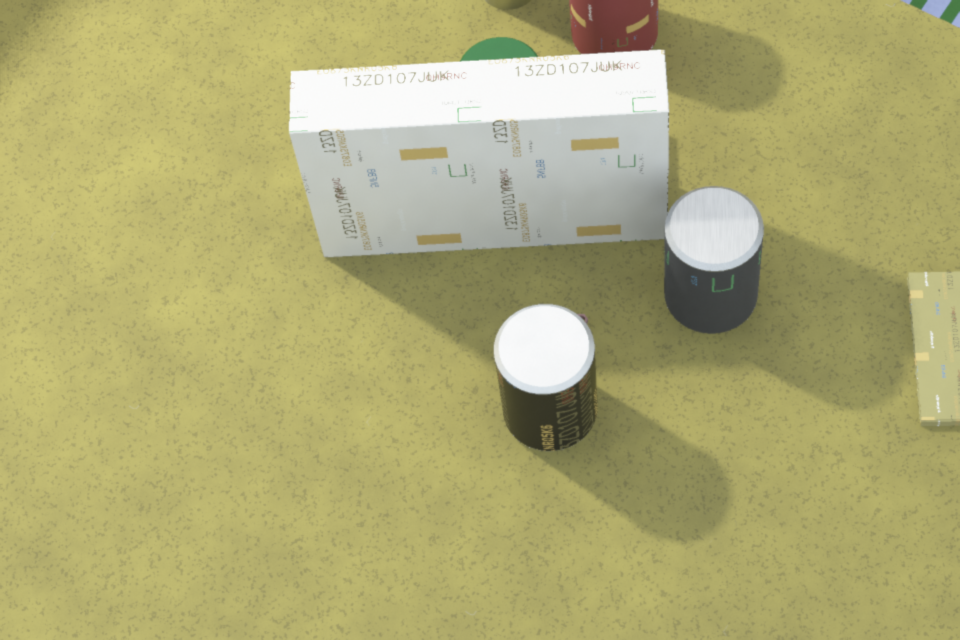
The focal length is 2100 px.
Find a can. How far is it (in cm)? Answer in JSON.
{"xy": [712, 259], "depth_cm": 156.5}
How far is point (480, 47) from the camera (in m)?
1.666
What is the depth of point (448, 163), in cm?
159.4
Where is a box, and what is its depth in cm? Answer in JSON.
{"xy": [484, 152], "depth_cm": 158.1}
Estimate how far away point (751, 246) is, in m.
1.568
